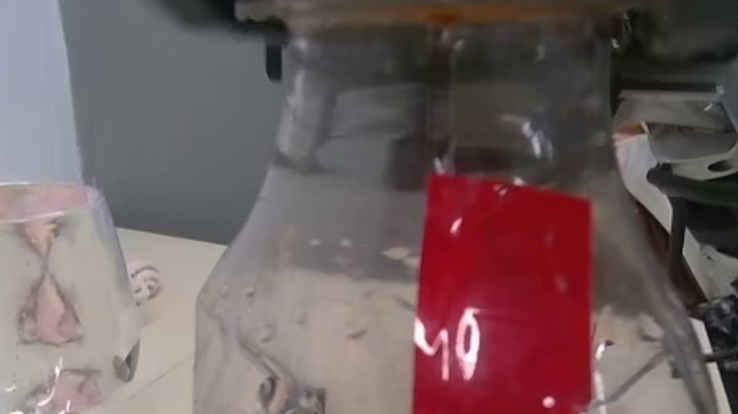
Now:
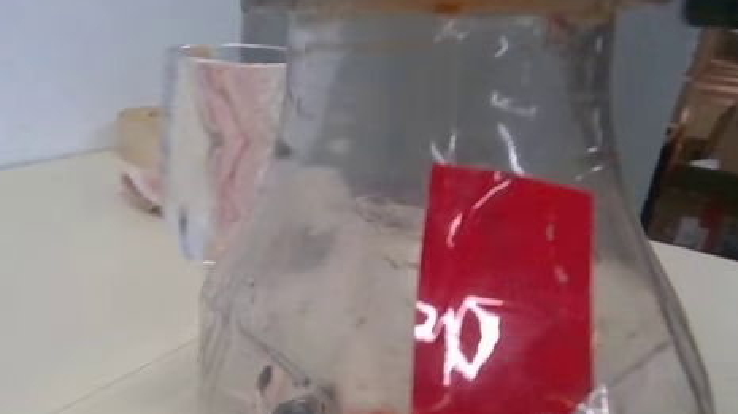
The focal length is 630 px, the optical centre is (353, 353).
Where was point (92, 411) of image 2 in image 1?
out of view
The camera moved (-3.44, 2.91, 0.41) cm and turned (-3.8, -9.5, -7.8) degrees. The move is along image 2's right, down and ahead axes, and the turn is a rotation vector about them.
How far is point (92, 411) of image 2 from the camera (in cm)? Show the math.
Match in image 1: out of view, so can't triangulate
Estimated depth ≈ 31.4 cm
